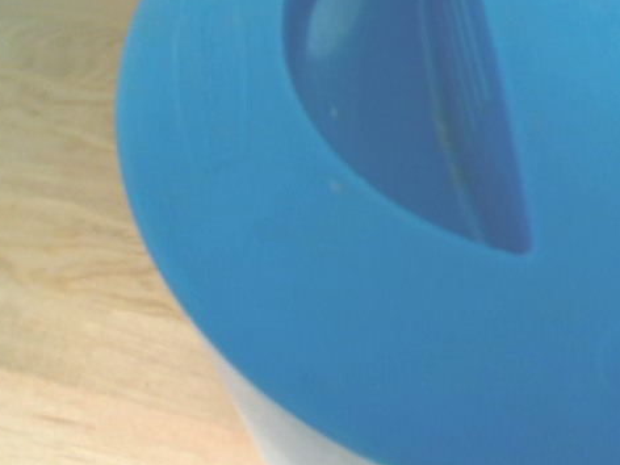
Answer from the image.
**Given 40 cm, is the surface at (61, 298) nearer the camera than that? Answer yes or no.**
no

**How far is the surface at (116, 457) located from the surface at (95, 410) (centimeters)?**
3.0

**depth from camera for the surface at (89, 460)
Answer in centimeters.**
42.6

